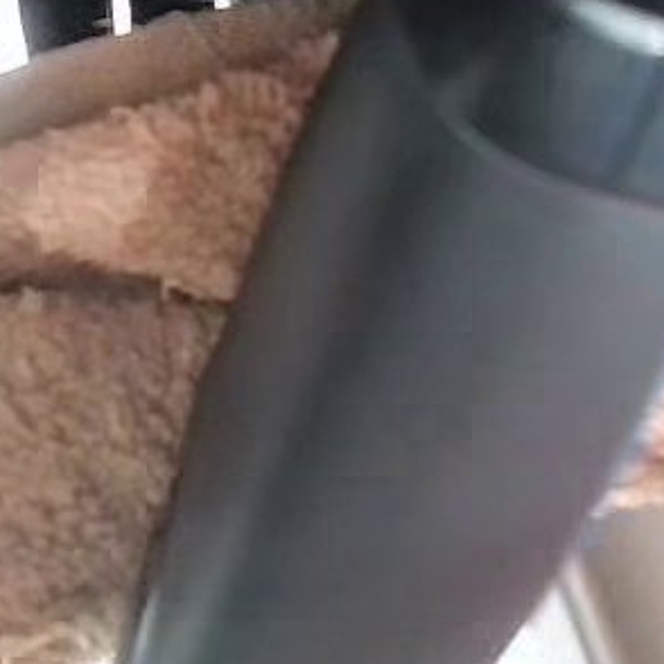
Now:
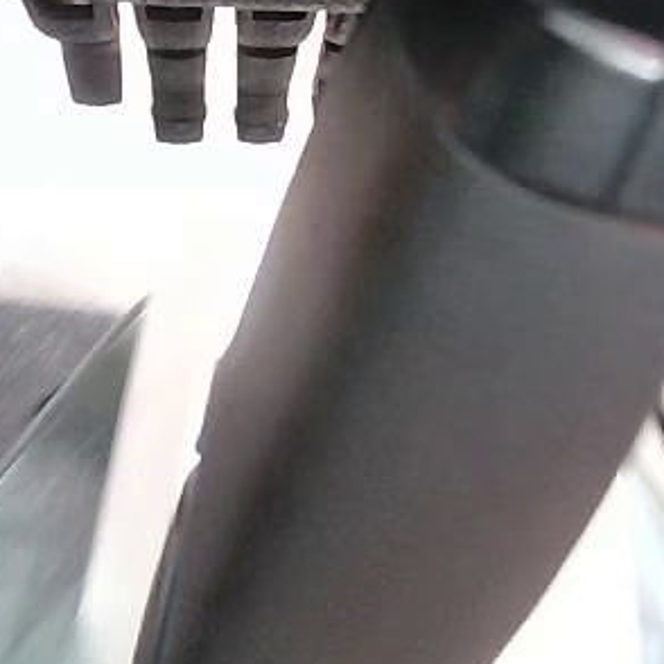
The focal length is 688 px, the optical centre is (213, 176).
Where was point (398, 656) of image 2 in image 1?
on the gripper
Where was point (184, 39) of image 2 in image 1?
moved
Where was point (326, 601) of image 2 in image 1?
moved
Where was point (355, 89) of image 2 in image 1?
on the gripper
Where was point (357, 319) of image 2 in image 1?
on the gripper
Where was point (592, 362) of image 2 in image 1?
on the gripper
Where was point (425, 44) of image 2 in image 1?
on the gripper
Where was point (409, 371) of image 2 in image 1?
on the gripper
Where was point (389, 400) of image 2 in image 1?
on the gripper
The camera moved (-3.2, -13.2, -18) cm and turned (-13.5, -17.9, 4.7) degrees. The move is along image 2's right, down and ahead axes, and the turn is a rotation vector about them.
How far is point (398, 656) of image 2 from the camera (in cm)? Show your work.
In image 1: it moves with the camera, so can't triangulate
Depth ≈ 7.3 cm
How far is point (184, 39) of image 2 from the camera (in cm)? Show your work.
In image 1: it moved, so can't triangulate
Depth ≈ 12.8 cm
